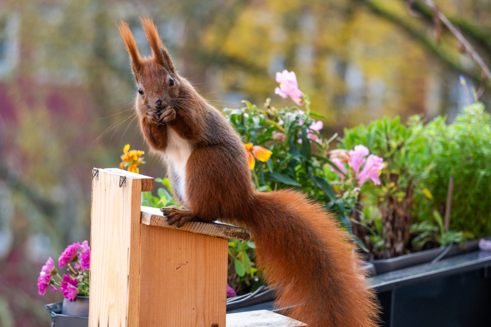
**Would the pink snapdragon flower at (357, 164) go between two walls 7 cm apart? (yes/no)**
yes

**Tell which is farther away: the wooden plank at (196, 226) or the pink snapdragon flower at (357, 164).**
the pink snapdragon flower

